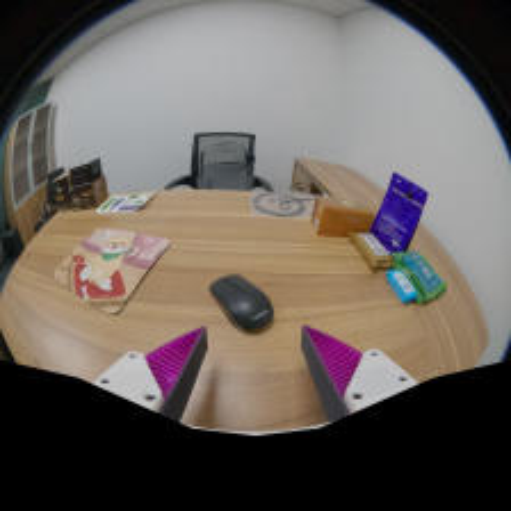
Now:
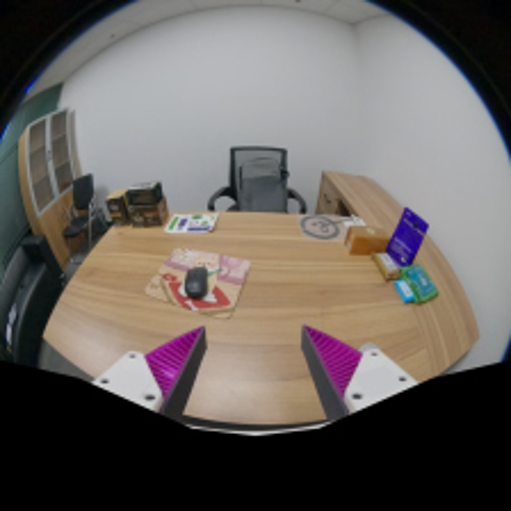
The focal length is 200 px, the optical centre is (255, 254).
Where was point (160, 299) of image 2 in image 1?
[62, 284]
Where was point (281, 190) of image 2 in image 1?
[246, 176]
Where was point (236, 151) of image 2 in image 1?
[199, 138]
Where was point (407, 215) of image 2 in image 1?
[397, 183]
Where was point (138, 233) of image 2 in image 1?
[74, 216]
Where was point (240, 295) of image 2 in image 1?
[141, 283]
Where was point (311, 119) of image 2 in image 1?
[286, 107]
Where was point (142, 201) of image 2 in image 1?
[80, 180]
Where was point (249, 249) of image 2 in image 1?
[176, 227]
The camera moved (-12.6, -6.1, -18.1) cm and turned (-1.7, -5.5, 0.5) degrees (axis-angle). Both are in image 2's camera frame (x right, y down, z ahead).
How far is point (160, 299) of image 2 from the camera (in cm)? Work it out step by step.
In image 1: (62, 284)
Lens distortion: too large to triangulate
Depth by eye ≈ 47.0 cm
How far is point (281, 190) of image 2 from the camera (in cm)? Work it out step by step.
In image 1: (246, 176)
Lens distortion: small
Without the rotation = (246, 176) rotated by (1.7, 5.5, -0.5) degrees = (265, 169)
Disparity in y = 169 - 190 = -21 px
Pixels from centre = 169 - 254 = -85 px
Depth = (focal length × move down - pixels from centre × move ahead) / disparity = (200 × (-6.1) - (-85) × (-18.1)) / (-21) = (-1220 - 1538.5) / (-21) = -2758.5 / (-21) = 131.4 cm
